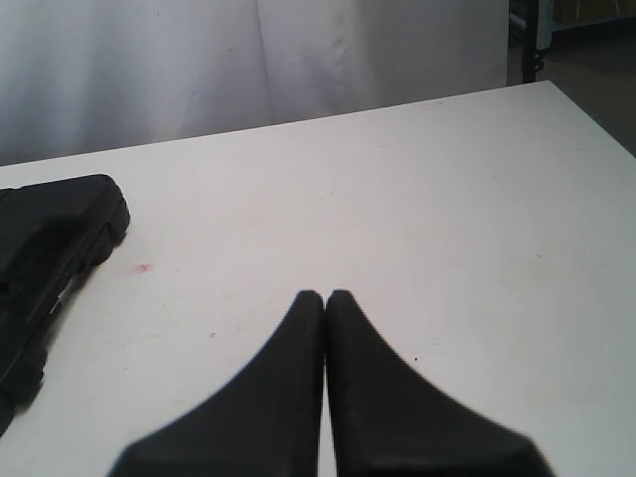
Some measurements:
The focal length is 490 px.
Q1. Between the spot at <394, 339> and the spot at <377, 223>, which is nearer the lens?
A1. The spot at <394, 339>

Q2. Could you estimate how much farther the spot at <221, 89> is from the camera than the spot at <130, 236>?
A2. 14.9 in

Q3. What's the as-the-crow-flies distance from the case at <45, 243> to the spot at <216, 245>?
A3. 5.9 in

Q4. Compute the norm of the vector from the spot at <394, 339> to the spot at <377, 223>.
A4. 5.8 in

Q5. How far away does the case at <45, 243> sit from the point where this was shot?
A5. 17.5 in

